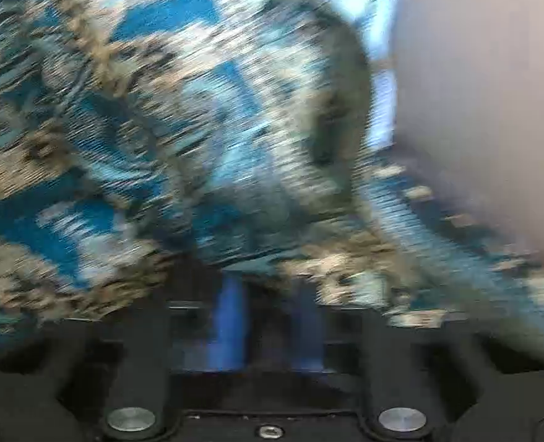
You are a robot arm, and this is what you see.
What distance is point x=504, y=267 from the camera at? 18.8 cm
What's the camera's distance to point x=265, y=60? 19.8 cm
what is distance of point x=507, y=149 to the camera 20.0 cm
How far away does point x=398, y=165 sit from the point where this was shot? 24.4 cm
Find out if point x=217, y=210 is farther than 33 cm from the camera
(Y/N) N
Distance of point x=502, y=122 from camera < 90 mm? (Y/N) N
